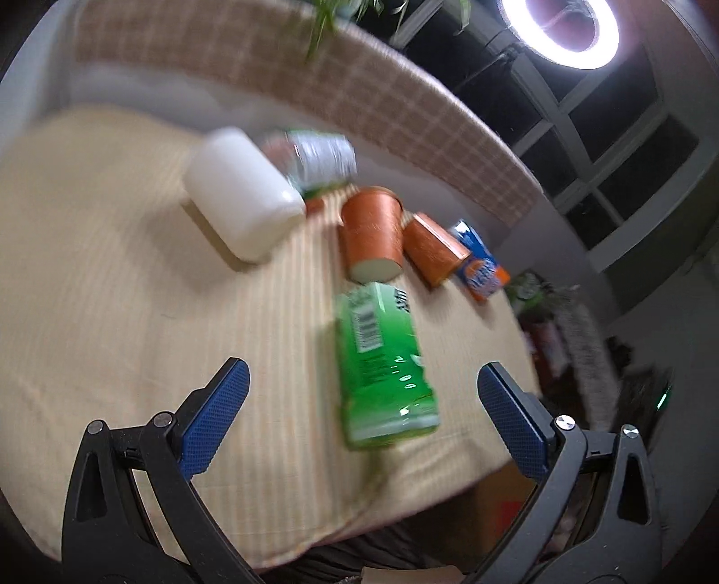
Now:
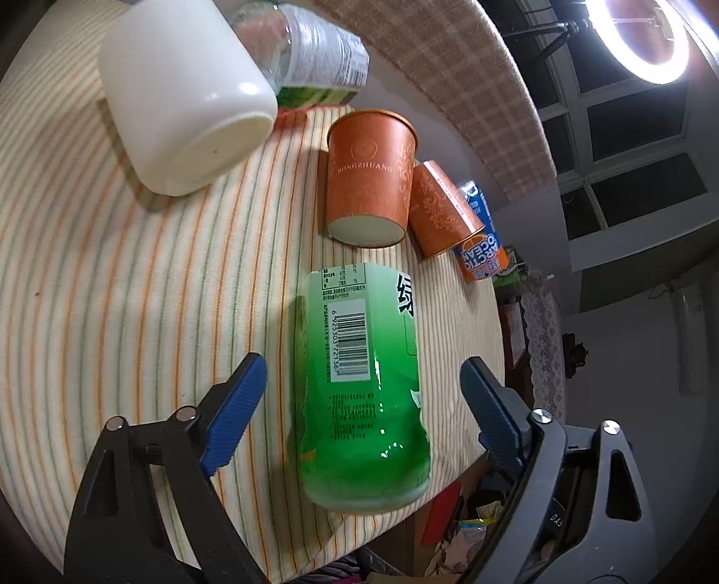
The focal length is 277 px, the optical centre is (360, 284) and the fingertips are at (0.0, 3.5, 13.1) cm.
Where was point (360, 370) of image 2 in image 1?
[375, 342]
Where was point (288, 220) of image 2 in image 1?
[323, 272]
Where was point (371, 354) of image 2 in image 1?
[382, 333]
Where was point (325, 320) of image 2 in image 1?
[351, 319]
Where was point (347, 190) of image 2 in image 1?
[357, 245]
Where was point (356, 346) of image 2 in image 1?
[371, 329]
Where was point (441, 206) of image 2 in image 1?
[432, 245]
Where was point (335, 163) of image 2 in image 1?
[347, 230]
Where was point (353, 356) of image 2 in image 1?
[371, 335]
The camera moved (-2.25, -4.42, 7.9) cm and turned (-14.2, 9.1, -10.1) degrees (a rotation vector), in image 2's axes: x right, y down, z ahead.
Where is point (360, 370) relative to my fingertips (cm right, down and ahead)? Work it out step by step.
Match in image 1: (375, 342)
Lens distortion: small
With the camera's turn undone = (375, 342) rotated by (14.2, -9.1, 10.1) degrees = (327, 271)
Shift in y = 271 - 370 = -99 px
Pixels from centre = 271 - 284 = -13 px
Depth = (focal length * move down - pixels from centre * move ahead) / shift = (277 * (-4.42) - (-13) * 7.9) / (-99) = (-1224.34 - (-102.7)) / (-99) = -1121.64 / (-99) = 11.3 cm
Right of the camera: about 0.0 cm
Down from the camera: about 3.7 cm
Offset = (right, down, depth) - fingertips = (0.0, 3.7, 11.3) - (0.0, 3.5, 13.1) = (0.0, 0.2, -1.8) cm
Between the fingers? yes
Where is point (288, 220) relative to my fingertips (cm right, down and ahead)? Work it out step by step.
Match in image 1: (323, 272)
Lens distortion: too large to triangulate
Depth by eye: about 16.4 cm
Right of the camera: about -4.4 cm
Down from the camera: about -3.9 cm
Offset = (right, down, depth) - fingertips = (-4.4, -3.9, 16.4) - (0.0, 3.5, 13.1) = (-4.4, -7.4, 3.3) cm
Between the fingers? no
